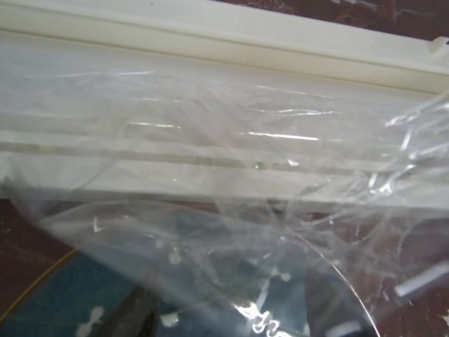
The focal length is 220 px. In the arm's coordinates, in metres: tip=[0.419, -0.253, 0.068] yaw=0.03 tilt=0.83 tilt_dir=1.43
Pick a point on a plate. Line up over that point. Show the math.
Plate: pixel (50, 303)
Going straight down, the gripper lands at: (218, 266)
Error right in the image ≈ -0.084 m
Error up in the image ≈ -0.010 m
Image right, in the arm's axes = (cos(yaw), sin(yaw)) = (cos(0.03), sin(0.03)) = (1.000, 0.030)
Image up, in the arm's axes = (-sin(yaw), cos(yaw)) = (-0.030, 1.000)
Move = error right * image right + error up * image up = -0.084 * (1.000, 0.030) + (-0.010) * (-0.030, 1.000) = (-0.084, -0.013) m
New position = tip + move = (0.419, -0.253) + (-0.084, -0.013) = (0.335, -0.266) m
Distance to move = sqrt((-0.084)^2 + (-0.013)^2) = 0.085 m
Lined up before the move (within 0.02 m)? 0.085 >= 0.02, so no
